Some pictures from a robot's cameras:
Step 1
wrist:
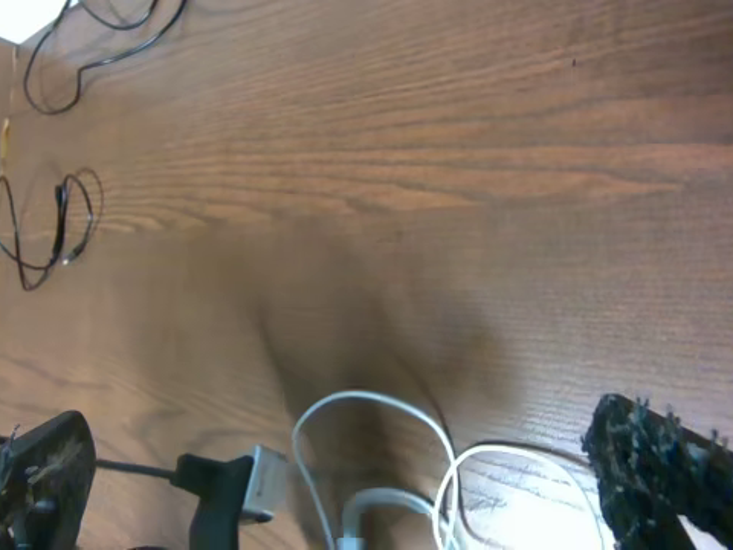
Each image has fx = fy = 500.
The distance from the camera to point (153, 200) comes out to 52.7 centimeters.
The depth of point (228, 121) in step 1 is 46.5 centimeters.
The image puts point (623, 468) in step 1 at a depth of 8.8 centimeters.
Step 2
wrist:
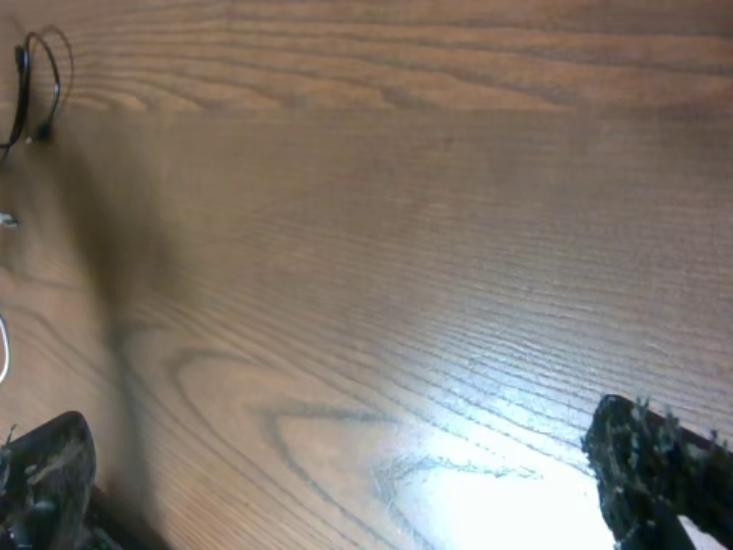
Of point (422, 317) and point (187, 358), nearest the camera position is point (422, 317).
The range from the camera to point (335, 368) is 31.8 centimeters.
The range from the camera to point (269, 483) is 34.9 centimeters.
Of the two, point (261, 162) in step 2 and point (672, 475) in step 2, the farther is point (261, 162) in step 2.
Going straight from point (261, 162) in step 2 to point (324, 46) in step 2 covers 8.8 centimeters.
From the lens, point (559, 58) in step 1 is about 29.8 centimeters away.
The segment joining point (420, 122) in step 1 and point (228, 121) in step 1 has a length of 21.1 centimeters.
